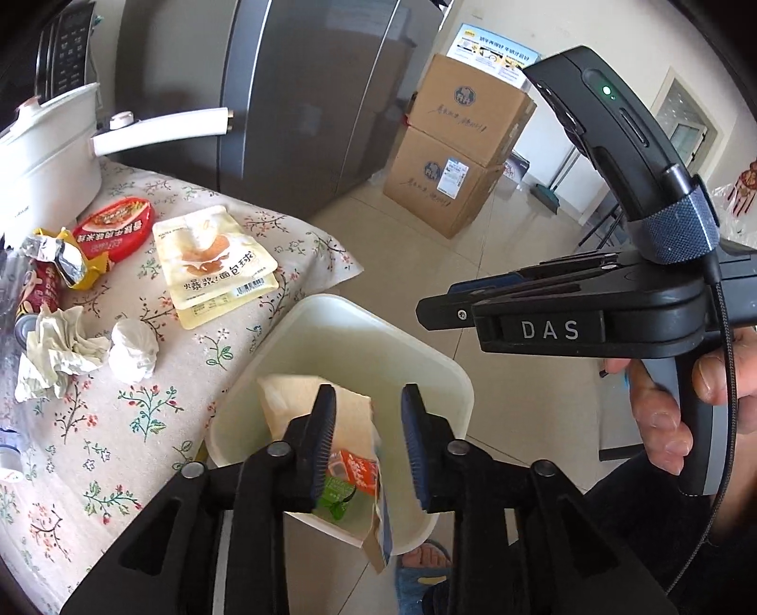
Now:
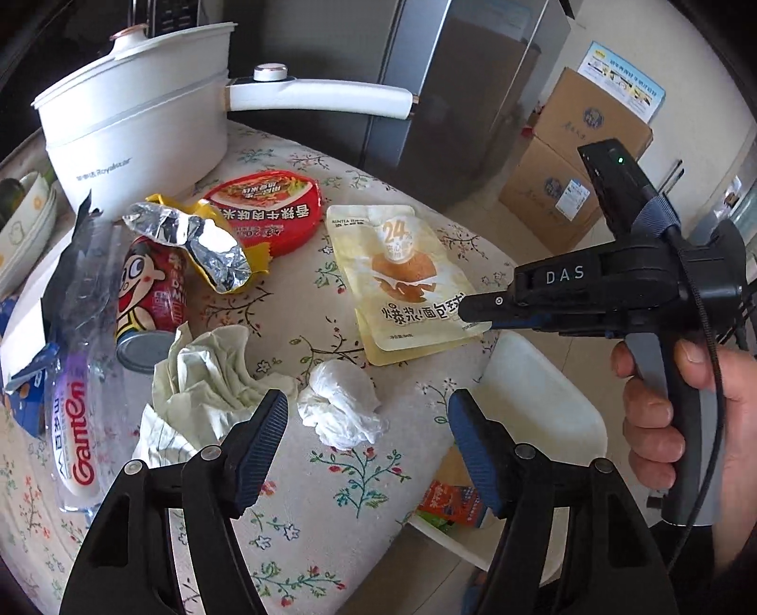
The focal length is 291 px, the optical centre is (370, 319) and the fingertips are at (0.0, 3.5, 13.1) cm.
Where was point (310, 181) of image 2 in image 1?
[146, 202]
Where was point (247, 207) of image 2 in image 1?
[103, 230]
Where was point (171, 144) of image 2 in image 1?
[53, 192]
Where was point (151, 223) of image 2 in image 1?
[36, 248]
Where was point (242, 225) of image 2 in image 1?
[97, 243]
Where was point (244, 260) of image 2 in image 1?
[85, 265]
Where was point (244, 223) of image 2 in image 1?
[99, 241]
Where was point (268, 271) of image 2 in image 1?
[107, 272]
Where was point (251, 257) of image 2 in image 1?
[96, 264]
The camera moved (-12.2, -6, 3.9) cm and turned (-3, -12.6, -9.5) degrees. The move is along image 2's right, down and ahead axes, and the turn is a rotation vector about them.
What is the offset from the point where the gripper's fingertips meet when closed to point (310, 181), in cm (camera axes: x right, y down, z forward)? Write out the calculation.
In image 1: (146, 202)
Lens distortion: too large to triangulate
Estimated depth ~ 25.1 cm
Right of the camera ~ -5.7 cm
Down from the camera ~ -13.1 cm
Offset = (right, down, depth) - fingertips = (-5.7, -13.1, 25.1) - (0.0, 3.5, 13.1) = (-5.7, -16.6, 12.0) cm
Between the fingers? no
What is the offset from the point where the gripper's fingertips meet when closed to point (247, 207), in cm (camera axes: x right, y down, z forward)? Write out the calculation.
In image 1: (103, 230)
Lens distortion: too large to triangulate
Estimated depth ~ 23.0 cm
Right of the camera ~ -11.0 cm
Down from the camera ~ -10.0 cm
Offset = (right, down, depth) - fingertips = (-11.0, -10.0, 23.0) - (0.0, 3.5, 13.1) = (-11.0, -13.5, 9.9) cm
Between the fingers? no
